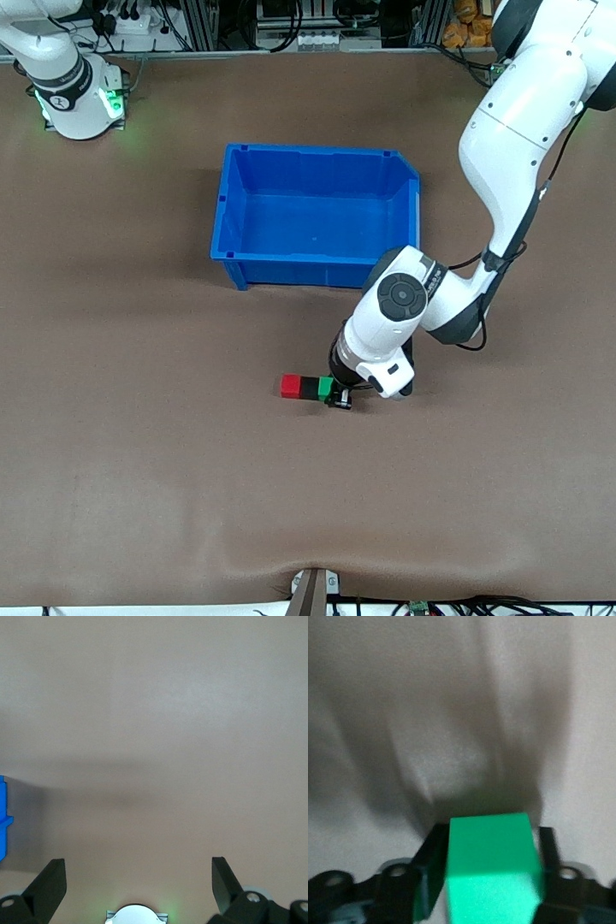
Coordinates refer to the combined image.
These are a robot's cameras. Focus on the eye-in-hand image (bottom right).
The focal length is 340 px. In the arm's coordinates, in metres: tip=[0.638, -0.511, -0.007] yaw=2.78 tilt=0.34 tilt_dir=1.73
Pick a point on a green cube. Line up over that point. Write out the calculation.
Green cube: at (494, 877)
Spot straight below the gripper: (488, 847)
Gap right in the picture ≈ -0.002 m
Gap up in the picture ≈ 0.028 m (measured in the arm's xy plane; from this camera angle, the point appears below the landing spot)
Picture right, in the arm's axes = (cos(yaw), sin(yaw)) = (cos(2.78), sin(2.78)) = (-0.935, 0.354)
Picture up, in the arm's axes = (-sin(yaw), cos(yaw)) = (-0.354, -0.935)
Move = gap right × picture right + gap up × picture up = -0.002 × (-0.935, 0.354) + 0.028 × (-0.354, -0.935) = (-0.008, -0.027) m
Target = tip + move = (0.638, -0.511) + (-0.008, -0.027) = (0.630, -0.538) m
Distance to move = √((-0.008)² + (-0.027)²) = 0.028 m
Lined up before moving (within 0.02 m)? 0.028 ≥ 0.02, so no
